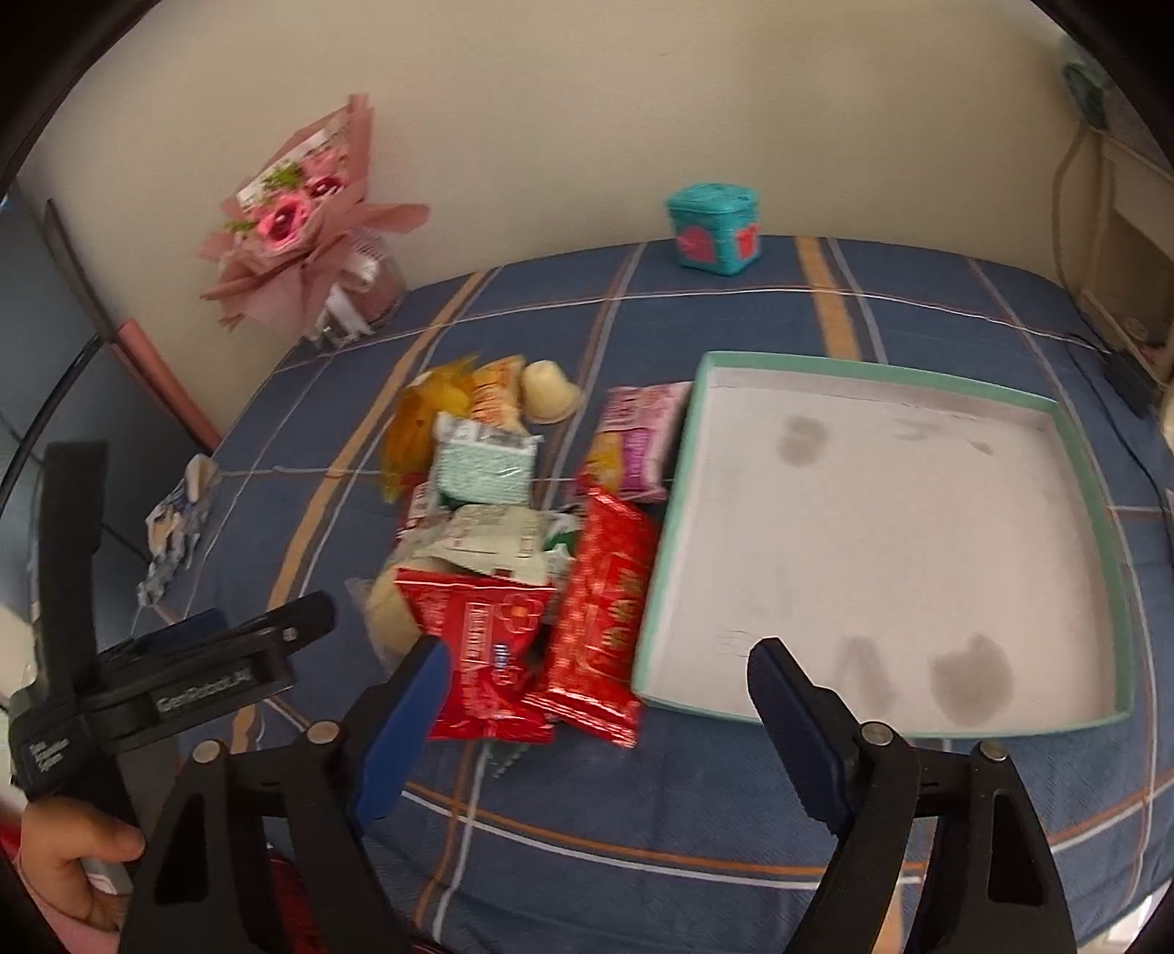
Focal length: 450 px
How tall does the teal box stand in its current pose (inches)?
Its top is 3.2 inches up.

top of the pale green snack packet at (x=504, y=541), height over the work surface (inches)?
Its top is 2.3 inches up.

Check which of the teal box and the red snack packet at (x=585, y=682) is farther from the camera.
That's the teal box.

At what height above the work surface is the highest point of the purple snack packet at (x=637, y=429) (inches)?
It reaches 1.3 inches.

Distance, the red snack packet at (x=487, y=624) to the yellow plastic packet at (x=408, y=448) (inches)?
roughly 6.7 inches

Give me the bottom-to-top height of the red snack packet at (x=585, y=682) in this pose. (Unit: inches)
It stands 1.5 inches high.

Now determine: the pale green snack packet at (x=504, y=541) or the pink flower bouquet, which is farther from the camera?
It would be the pink flower bouquet.

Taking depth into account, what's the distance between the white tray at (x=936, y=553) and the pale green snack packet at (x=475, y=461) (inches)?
Close to 11.1 inches.

